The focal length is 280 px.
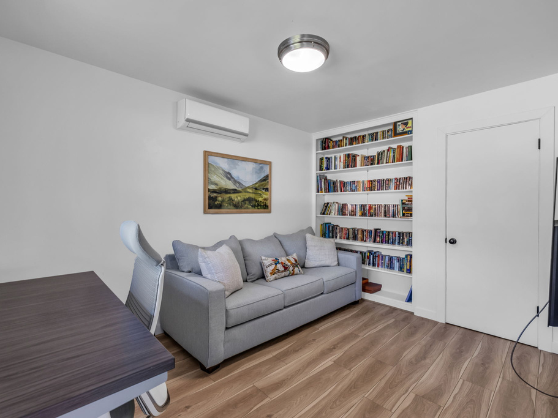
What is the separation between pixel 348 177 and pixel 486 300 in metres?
2.29

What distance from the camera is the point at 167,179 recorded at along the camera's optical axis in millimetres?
2826

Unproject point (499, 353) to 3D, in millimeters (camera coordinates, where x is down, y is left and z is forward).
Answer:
(1279, -1951, 2488)

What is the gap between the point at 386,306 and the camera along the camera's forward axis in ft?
11.8

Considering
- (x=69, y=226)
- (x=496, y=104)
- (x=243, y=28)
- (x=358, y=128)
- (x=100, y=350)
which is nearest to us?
(x=100, y=350)

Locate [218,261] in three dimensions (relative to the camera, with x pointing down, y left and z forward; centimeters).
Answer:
(47, 55, 250)

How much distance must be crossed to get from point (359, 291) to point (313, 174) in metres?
1.90

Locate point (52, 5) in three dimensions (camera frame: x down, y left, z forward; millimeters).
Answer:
(-1216, 1351, 1651)

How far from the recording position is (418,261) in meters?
3.32

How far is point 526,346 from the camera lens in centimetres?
263

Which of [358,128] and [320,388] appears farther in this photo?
[358,128]

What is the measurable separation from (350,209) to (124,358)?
3.71 metres

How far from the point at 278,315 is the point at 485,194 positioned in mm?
2403

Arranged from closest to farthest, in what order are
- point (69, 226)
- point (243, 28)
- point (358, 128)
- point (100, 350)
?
1. point (100, 350)
2. point (243, 28)
3. point (69, 226)
4. point (358, 128)

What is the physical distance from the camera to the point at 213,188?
3.19m

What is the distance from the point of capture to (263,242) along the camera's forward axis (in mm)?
3405

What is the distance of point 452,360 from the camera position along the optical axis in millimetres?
2350

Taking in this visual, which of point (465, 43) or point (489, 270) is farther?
point (489, 270)

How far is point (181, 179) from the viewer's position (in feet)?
9.63

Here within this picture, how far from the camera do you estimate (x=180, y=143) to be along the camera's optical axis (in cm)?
293

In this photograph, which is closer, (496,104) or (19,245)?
(19,245)

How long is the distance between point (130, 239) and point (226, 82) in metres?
2.00

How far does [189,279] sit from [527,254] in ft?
10.1
